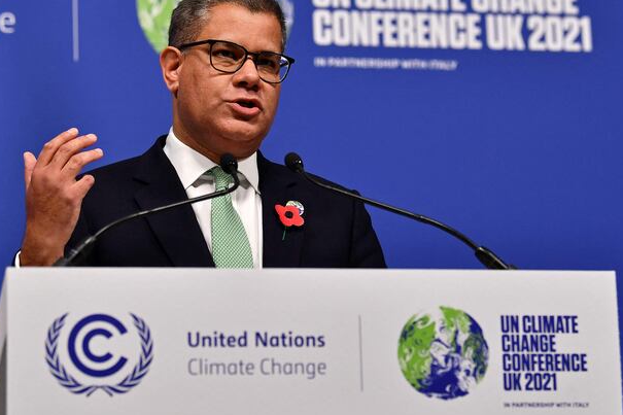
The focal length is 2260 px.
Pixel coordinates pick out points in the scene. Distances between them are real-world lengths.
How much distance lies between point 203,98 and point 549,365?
187 centimetres

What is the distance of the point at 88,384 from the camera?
3080 millimetres

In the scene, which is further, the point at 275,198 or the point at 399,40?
the point at 399,40

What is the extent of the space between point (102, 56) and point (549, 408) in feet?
11.0

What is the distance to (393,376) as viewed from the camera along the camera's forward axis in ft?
10.8

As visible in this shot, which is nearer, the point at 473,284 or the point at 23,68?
the point at 473,284

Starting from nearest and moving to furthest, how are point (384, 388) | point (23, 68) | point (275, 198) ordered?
point (384, 388) → point (275, 198) → point (23, 68)

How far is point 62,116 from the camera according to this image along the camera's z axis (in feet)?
20.9

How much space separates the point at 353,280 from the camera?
10.9 ft

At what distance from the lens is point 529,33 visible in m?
7.10

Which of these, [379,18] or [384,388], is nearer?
[384,388]

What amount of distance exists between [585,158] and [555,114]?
0.16 meters

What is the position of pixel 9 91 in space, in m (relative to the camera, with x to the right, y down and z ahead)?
(-0.84, -0.33, 6.33)

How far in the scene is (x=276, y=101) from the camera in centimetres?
514

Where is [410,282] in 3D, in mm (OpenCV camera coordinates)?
(147, 111, 3362)

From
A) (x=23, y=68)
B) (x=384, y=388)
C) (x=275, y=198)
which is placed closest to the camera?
(x=384, y=388)

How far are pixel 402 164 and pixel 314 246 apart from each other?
1.97m

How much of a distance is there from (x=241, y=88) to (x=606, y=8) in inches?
99.3

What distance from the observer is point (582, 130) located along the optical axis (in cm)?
712

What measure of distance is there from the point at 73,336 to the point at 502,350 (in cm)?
66

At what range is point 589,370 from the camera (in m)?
3.46

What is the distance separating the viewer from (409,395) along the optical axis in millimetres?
3277

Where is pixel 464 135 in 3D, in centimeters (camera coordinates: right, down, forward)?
(47, -22, 700)
